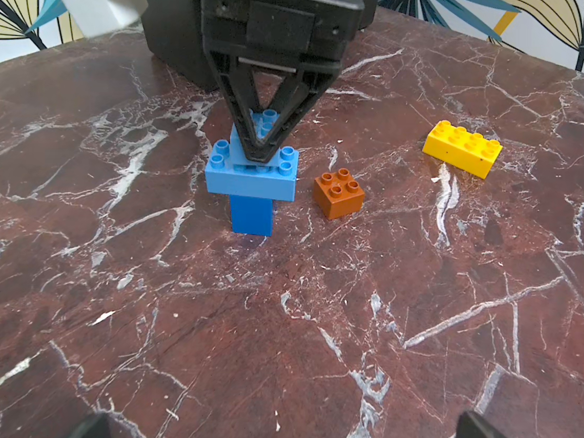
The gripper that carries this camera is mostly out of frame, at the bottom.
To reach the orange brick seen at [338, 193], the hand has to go right.
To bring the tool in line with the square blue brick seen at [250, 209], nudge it left.
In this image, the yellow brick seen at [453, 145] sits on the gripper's right.
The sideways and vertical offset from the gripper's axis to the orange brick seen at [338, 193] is 4.8 centimetres right and 2.1 centimetres down.
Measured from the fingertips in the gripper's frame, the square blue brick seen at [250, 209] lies 2.2 centimetres left, 2.3 centimetres down and 18.2 centimetres forward.
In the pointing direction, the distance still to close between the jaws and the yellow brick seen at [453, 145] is 27.5 centimetres.
